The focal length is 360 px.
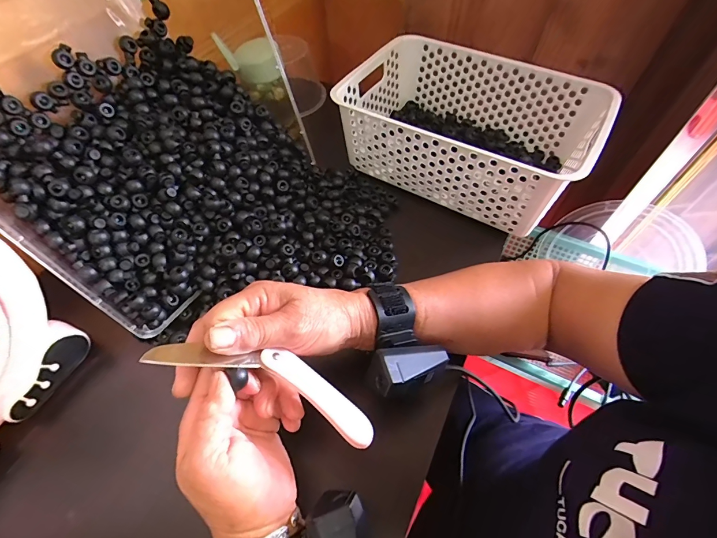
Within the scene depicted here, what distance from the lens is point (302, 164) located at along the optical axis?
47.8cm

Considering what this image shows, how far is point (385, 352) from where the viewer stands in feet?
0.903

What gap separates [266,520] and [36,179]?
36.5cm

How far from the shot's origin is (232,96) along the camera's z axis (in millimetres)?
432

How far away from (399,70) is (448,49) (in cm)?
7.8

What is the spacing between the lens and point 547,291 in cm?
32.7

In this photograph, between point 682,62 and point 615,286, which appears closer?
point 615,286

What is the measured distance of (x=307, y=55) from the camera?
60.4cm

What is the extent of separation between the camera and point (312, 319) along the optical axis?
0.260 meters

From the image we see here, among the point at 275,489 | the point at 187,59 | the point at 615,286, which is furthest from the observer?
the point at 187,59

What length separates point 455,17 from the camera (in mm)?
585

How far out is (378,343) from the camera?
29.8cm

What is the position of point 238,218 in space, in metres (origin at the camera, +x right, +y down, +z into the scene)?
(-0.137, -0.057, 0.405)

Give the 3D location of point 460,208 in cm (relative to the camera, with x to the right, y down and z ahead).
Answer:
(13.2, -7.9, 46.3)

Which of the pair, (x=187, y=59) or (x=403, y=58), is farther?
(x=403, y=58)

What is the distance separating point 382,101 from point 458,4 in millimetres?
194

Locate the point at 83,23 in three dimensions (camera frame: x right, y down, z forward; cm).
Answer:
(-30.2, -27.0, 39.2)

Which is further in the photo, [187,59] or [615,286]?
[187,59]

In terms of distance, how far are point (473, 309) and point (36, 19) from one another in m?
0.528

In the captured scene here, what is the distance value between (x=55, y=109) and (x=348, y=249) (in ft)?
1.092

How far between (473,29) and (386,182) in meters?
0.418

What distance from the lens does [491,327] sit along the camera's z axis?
12.69 inches

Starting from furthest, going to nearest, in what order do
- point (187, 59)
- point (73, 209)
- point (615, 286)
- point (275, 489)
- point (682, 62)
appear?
point (682, 62) → point (187, 59) → point (73, 209) → point (615, 286) → point (275, 489)
